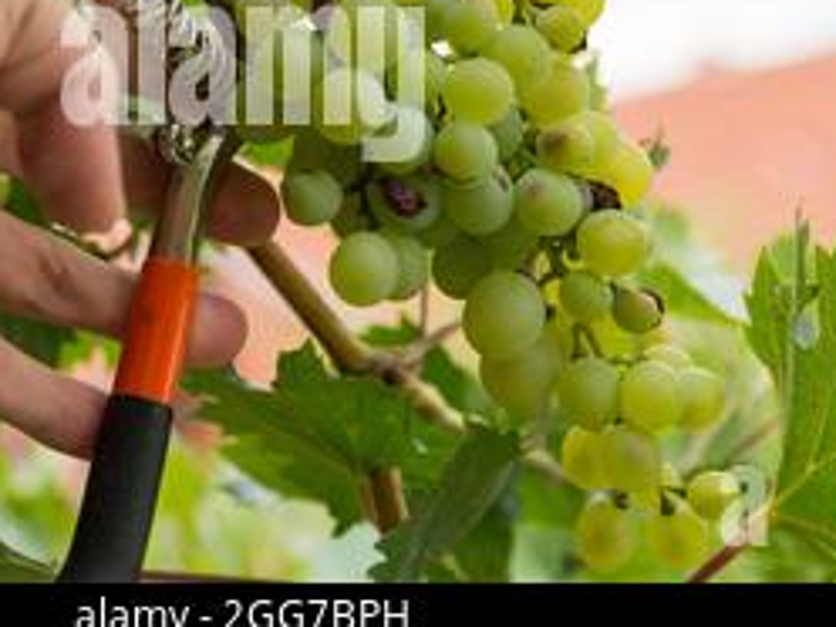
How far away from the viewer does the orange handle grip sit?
~67.7 centimeters
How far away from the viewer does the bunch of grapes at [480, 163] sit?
~67.6 centimeters
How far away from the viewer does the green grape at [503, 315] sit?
~69.6 centimeters
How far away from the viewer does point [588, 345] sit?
~71.2 centimeters
